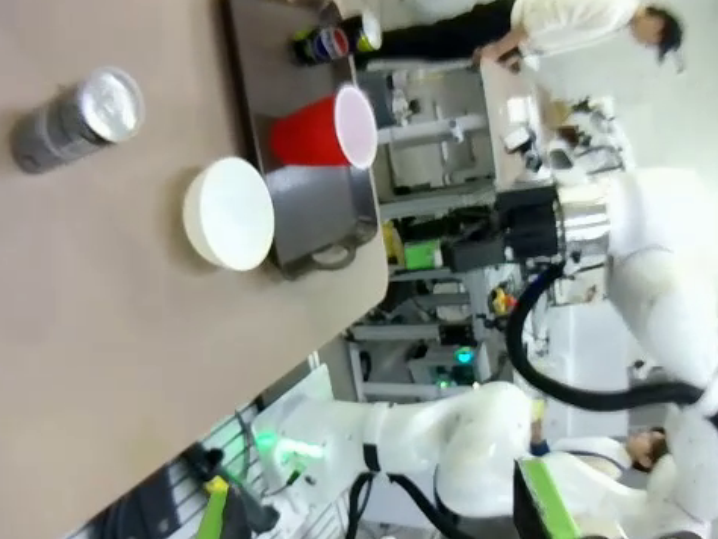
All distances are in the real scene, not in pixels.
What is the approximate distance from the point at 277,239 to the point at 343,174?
209 millimetres

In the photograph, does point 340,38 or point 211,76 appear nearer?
point 211,76

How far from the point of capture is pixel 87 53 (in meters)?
0.428

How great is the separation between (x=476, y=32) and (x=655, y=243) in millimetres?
2034

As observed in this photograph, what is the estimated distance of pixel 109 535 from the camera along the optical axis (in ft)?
1.786

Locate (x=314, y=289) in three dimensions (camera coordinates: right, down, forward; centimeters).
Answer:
(-6.1, 2.8, 75.5)

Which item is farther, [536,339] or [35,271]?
[536,339]

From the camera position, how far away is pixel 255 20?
0.648 metres

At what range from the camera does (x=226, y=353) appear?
23.04 inches

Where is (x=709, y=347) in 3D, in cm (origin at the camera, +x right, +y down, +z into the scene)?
(36.5, 8.0, 48.9)

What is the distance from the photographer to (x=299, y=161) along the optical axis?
0.667 meters

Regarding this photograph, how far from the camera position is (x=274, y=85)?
68.3 centimetres

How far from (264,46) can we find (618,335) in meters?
2.216

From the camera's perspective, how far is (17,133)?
35.7cm

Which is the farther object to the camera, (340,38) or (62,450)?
(340,38)

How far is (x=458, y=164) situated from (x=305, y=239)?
9.874ft

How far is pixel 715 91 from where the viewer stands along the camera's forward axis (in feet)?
11.500

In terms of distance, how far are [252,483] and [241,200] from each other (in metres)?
0.492

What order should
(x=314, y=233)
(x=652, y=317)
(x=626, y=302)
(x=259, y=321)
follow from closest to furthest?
(x=652, y=317) < (x=626, y=302) < (x=259, y=321) < (x=314, y=233)

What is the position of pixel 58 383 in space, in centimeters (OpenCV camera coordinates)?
(-24.4, 9.2, 39.4)

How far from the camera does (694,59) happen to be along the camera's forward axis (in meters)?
3.516

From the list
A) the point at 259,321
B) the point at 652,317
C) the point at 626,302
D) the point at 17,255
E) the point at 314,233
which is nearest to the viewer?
the point at 17,255

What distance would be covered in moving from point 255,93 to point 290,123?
0.060 m
